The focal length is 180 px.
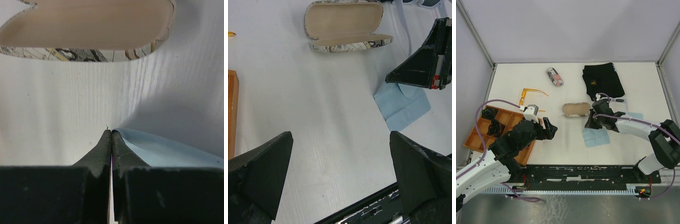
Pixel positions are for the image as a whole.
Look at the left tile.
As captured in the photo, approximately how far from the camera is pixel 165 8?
0.382ft

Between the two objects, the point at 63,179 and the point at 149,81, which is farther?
the point at 149,81

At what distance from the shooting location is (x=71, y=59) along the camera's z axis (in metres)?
0.125

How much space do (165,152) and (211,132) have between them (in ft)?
0.141

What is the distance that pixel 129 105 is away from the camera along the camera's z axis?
0.566 feet

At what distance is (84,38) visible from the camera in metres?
0.129

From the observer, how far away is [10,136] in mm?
297

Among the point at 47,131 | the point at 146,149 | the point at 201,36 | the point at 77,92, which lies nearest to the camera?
the point at 201,36

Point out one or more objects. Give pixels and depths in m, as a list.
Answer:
- light blue cloth (189, 154): 0.157 m

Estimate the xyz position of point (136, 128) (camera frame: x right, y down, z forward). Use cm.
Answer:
(2.4, 1.6, 17.8)

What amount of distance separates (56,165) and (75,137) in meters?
0.070

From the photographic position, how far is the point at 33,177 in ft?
0.110

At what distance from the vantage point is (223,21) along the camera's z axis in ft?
0.386

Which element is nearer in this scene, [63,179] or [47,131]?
[63,179]

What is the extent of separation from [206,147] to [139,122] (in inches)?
2.40

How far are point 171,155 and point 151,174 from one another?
0.466 feet

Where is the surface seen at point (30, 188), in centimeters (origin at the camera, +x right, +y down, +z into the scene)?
(-1.4, 1.4, 3.2)

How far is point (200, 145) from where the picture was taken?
15.3cm
